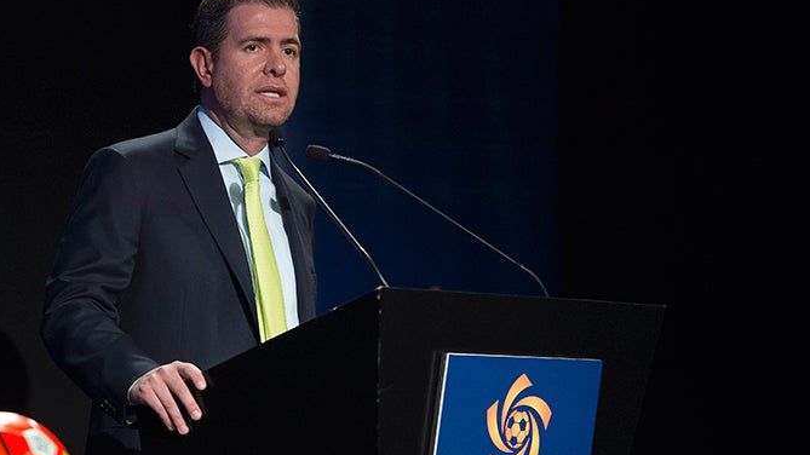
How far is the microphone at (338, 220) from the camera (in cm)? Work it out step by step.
Edges: (273, 134), (387, 287)
Actual span across the view ≈ 27.2 cm
Span in the image = √((387 − 273)² + (287 − 134)²) = 191 px
Focal length ≈ 4560 px
Distance from the camera = focal length × actual span ÷ span in the image = 4560 × 27.2 ÷ 191 = 649.4 cm
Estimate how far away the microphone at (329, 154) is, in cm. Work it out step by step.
Edges: (307, 145), (548, 288)
Actual span across the view ≈ 39.8 cm
Span in the image = √((548 − 307)² + (288 − 145)²) = 280 px
Distance from the camera = focal length × actual span ÷ span in the image = 4560 × 39.8 ÷ 280 = 648.2 cm
